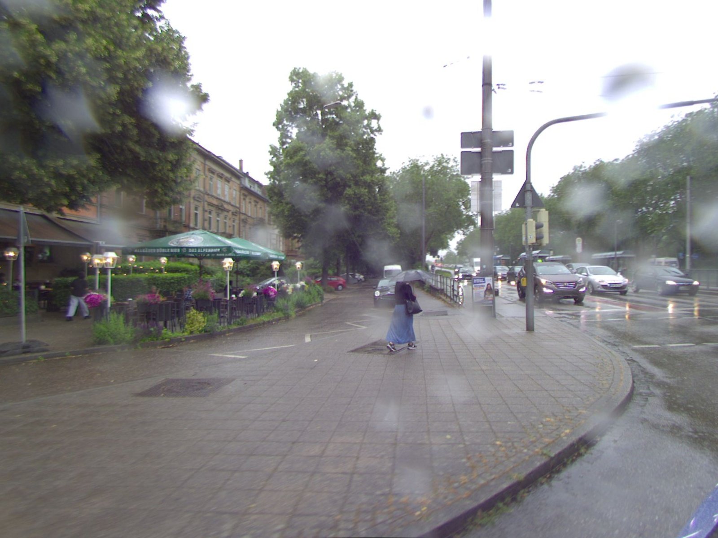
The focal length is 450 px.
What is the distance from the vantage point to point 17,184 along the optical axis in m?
11.2

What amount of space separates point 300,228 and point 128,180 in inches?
868

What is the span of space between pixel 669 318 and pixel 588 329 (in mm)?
3313

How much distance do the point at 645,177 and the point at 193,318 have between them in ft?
213

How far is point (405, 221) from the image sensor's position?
69012mm

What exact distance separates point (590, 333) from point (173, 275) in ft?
65.3

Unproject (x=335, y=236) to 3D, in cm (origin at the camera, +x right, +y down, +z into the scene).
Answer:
(-213, -290, 4092)

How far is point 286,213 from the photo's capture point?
3537cm

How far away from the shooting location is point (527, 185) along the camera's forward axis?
11.3 m

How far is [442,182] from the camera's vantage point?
66288mm

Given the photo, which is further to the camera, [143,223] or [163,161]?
[143,223]

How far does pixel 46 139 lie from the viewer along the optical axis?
12310mm

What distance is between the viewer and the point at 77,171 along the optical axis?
11990mm

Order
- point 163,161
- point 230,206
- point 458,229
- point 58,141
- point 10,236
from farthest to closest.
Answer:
point 458,229 → point 230,206 → point 10,236 → point 163,161 → point 58,141

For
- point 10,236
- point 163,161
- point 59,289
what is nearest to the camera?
point 163,161

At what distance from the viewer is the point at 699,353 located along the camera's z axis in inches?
302

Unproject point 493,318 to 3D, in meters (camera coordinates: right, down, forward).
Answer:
(4.06, 1.45, 13.28)

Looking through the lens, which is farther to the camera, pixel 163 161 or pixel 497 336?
pixel 163 161

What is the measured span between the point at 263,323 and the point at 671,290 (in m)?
19.0

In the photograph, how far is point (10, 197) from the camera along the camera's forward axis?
459 inches

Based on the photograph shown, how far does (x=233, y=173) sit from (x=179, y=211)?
1453cm

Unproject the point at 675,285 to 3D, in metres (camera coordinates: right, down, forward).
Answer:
(15.05, 0.76, 20.63)

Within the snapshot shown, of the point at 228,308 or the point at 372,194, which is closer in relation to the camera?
the point at 228,308
